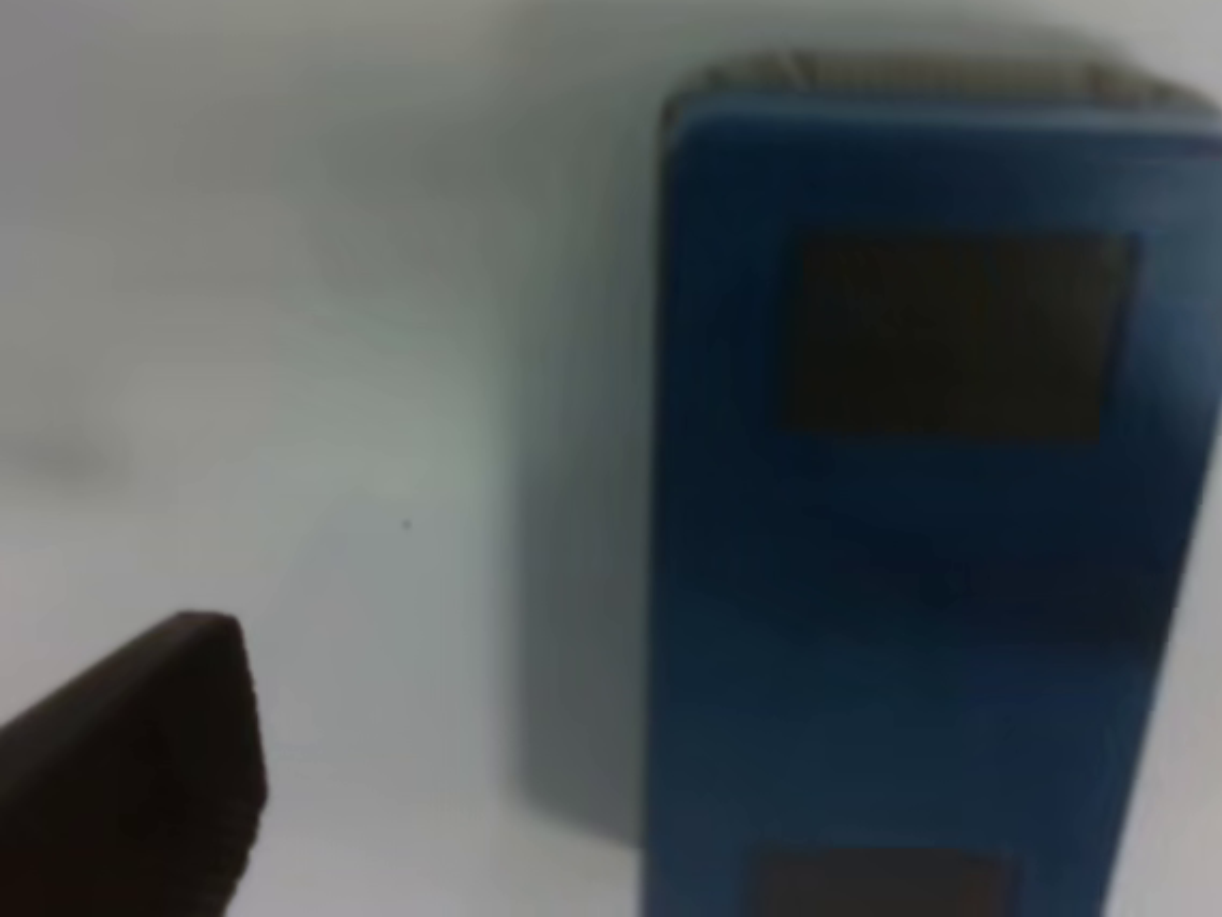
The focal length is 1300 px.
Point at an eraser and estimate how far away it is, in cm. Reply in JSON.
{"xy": [946, 533], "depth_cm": 13.4}
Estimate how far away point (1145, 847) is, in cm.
16.9
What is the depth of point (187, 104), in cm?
14.1
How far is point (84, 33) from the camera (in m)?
0.14
